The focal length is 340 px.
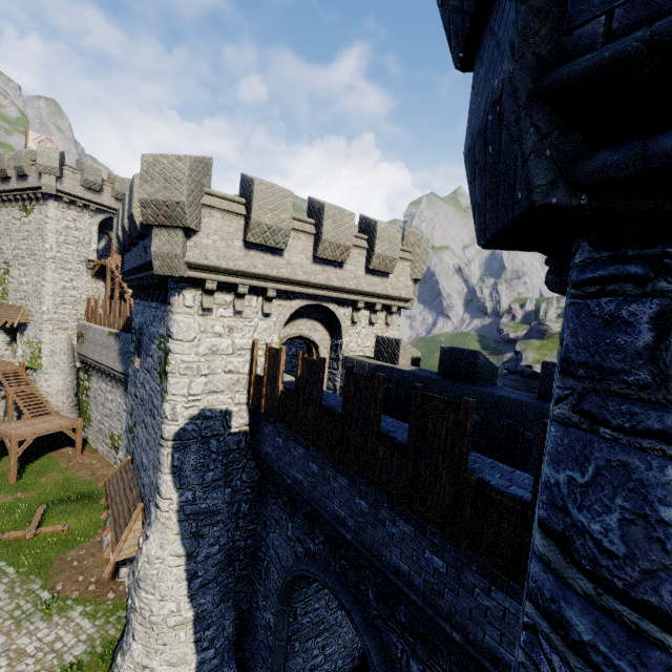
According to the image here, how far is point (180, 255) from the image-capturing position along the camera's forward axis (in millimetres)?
9242

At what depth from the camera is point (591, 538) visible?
1731mm

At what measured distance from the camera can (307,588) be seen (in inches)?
430

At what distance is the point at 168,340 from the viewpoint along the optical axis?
10227mm

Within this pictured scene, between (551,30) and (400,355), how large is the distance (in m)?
10.9

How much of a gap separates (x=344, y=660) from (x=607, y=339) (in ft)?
53.0

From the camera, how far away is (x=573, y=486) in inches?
72.5

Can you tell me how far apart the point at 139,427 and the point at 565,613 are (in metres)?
15.7

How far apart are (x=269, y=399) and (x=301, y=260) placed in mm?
4854

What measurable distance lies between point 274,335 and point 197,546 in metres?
7.18

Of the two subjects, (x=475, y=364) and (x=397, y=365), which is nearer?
(x=475, y=364)

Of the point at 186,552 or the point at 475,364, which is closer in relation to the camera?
the point at 475,364

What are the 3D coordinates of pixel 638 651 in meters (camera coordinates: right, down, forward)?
(1.42, 1.48, 1.57)

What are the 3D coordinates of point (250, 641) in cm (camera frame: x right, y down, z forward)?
(-313, 1115, 1228)

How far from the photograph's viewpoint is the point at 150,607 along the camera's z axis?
1022cm

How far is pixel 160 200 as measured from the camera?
8891mm

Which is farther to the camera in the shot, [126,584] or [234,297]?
[126,584]

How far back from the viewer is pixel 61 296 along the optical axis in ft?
90.9

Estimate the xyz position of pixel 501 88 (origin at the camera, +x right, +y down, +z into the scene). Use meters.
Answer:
(0.81, -1.21, 1.65)

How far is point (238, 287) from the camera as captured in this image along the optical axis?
34.9 ft

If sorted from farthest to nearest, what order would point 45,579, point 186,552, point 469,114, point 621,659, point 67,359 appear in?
point 67,359 > point 45,579 > point 186,552 > point 469,114 > point 621,659

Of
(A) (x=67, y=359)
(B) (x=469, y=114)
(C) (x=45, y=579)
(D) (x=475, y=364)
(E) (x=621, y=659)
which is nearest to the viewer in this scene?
(E) (x=621, y=659)

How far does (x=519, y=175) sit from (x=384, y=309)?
44.4 ft
